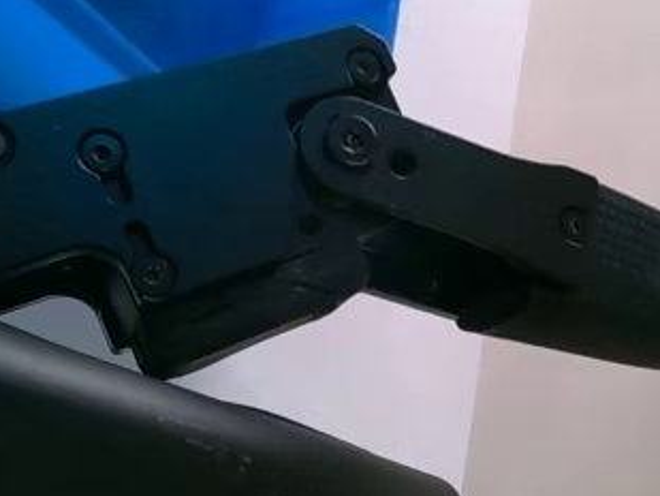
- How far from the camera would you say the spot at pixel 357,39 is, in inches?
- 3.7 inches
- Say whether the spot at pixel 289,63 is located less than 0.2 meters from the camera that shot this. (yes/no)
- Yes
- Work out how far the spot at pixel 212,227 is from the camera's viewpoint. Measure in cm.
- 8.4 centimeters
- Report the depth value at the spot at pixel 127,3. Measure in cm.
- 32.0 centimeters
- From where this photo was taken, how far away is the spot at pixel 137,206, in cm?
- 8.2 centimeters
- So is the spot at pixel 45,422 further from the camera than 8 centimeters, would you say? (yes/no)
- No
